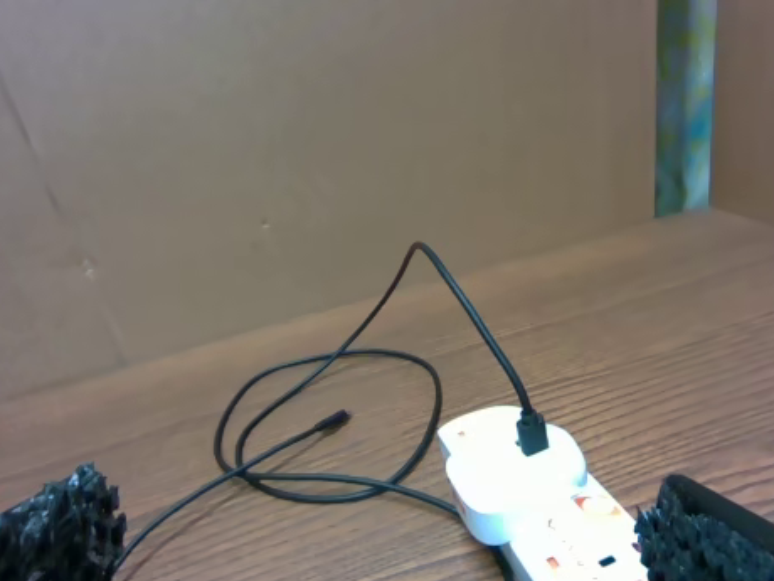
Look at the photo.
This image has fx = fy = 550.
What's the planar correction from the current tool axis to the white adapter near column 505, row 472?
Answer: Right by 57 millimetres, down by 121 millimetres
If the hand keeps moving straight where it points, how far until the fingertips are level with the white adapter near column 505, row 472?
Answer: Approximately 142 millimetres
